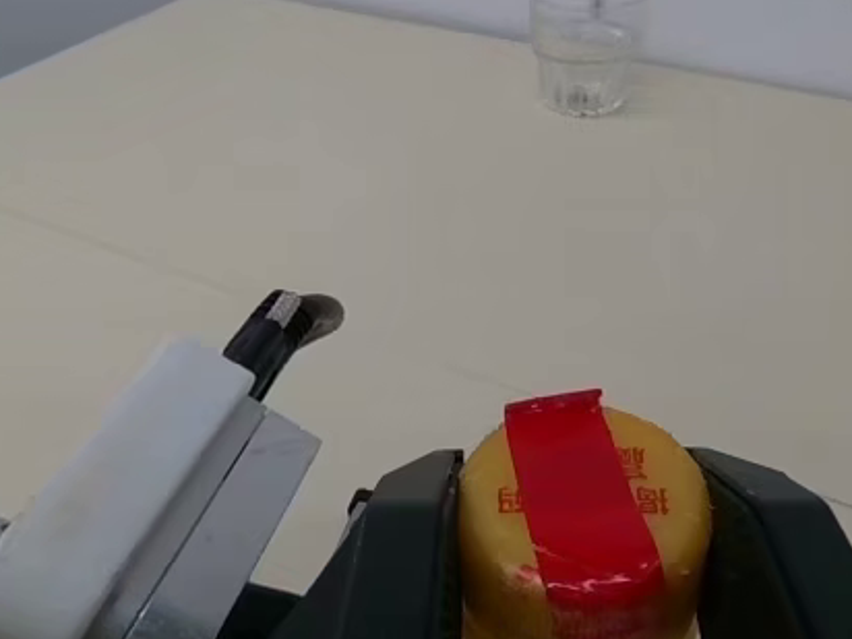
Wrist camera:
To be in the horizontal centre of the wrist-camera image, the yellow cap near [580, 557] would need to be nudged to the left.
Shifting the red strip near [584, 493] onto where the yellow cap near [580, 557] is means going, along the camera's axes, 0.1 centimeters left, 0.5 centimeters down and 0.6 centimeters back.
